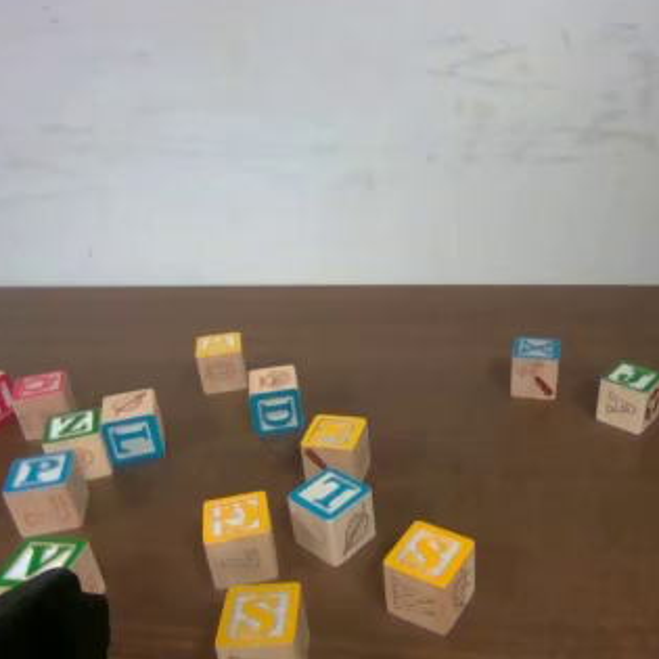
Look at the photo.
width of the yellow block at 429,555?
2.9cm
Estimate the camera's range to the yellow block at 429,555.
29.3cm
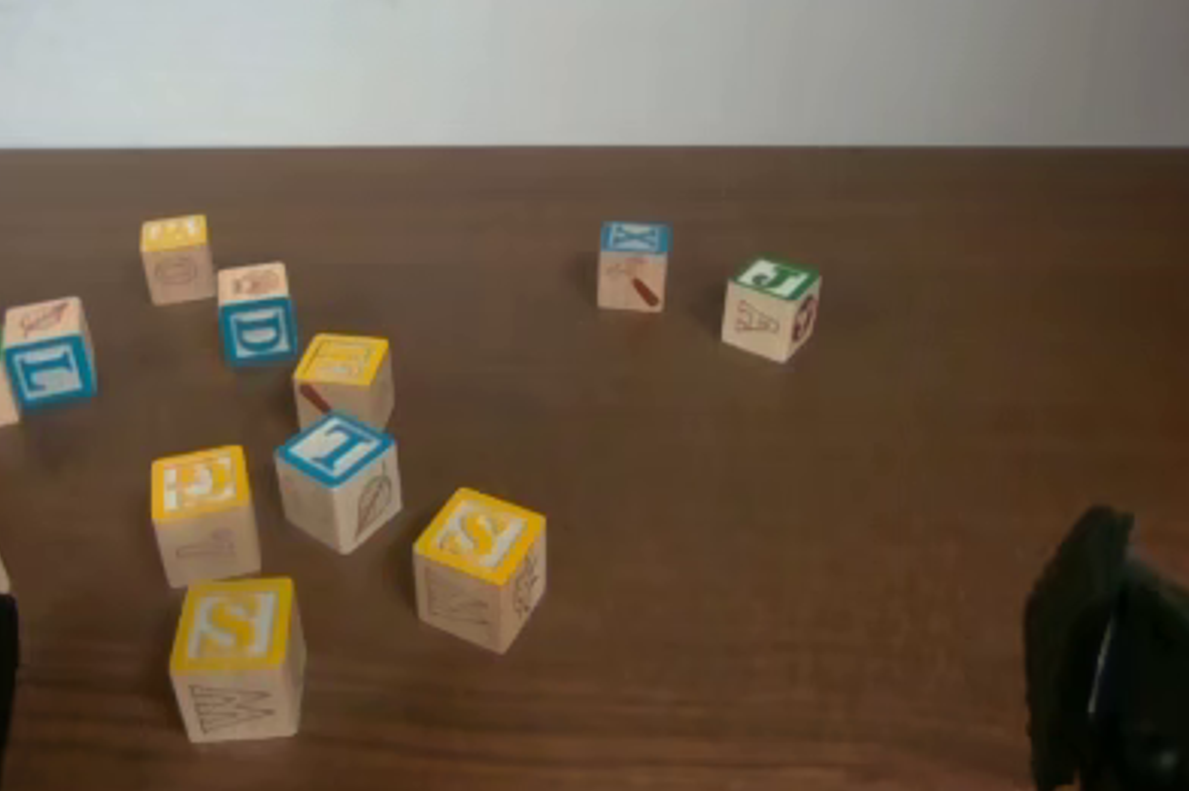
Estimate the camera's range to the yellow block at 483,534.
29.4cm
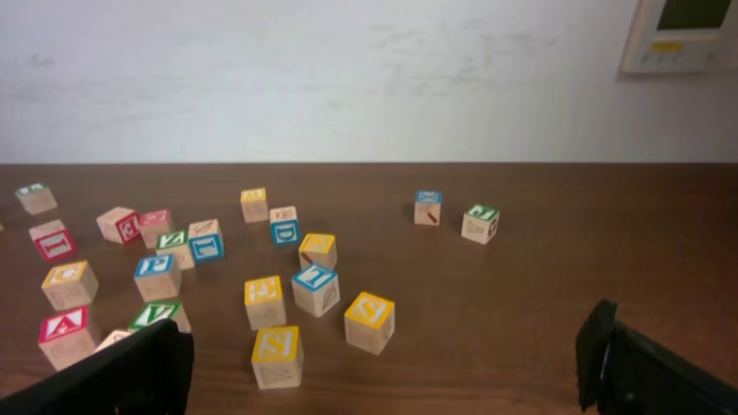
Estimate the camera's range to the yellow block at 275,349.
26.4cm
